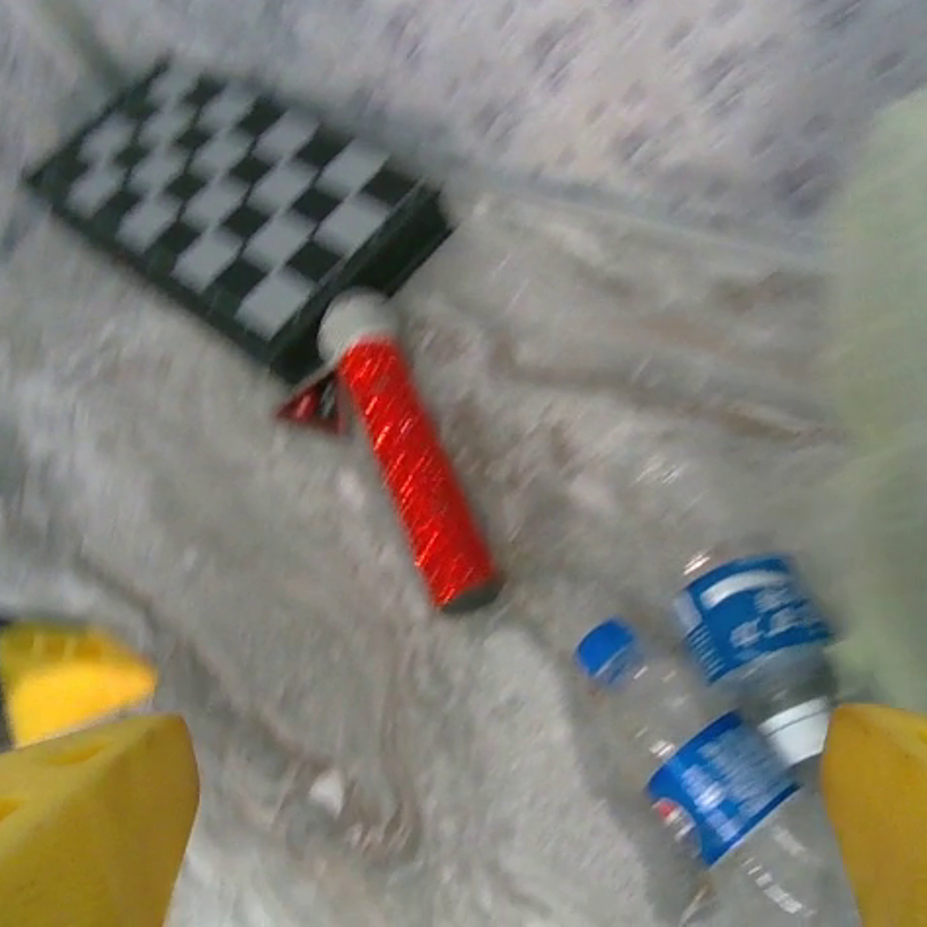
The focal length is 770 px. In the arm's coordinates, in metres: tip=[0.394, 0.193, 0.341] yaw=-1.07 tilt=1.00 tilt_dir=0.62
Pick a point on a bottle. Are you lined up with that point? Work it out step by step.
Bottle: at (726, 798)
Spot straight below the gripper: (638, 869)
Error right in the image ≈ 0.041 m
Error up in the image ≈ 0.023 m
Image right, in the arm's axes = (cos(yaw), sin(yaw)) = (cos(-1.07), sin(-1.07)) = (0.480, -0.877)
Image up, in the arm's axes = (-sin(yaw), cos(yaw)) = (0.877, 0.480)
Move = error right * image right + error up * image up = 0.041 * (0.480, -0.877) + 0.023 * (0.877, 0.480) = (0.040, -0.025) m
Target = tip + move = (0.394, 0.193) + (0.040, -0.025) = (0.434, 0.168) m
Length of the move = sqrt(0.040^2 + (-0.025)^2) = 0.047 m
Lined up (within 0.02 m)? 0.047 >= 0.02, so no
